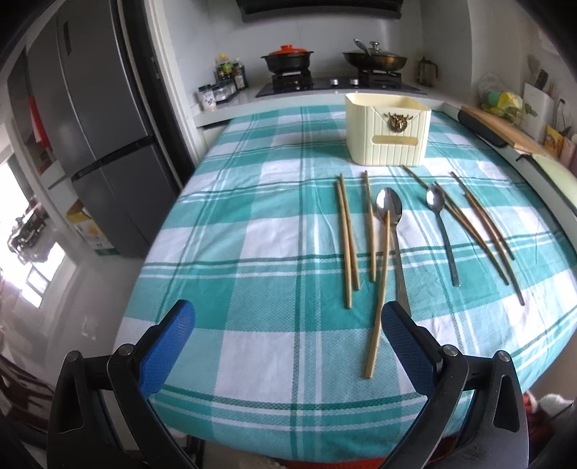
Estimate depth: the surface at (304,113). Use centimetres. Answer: 68.5
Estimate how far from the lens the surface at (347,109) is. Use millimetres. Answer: 393
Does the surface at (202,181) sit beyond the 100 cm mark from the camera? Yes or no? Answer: no
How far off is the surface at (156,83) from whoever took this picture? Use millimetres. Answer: 563
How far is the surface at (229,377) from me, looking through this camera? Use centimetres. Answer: 18.6
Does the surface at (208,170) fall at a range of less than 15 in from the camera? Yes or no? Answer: no
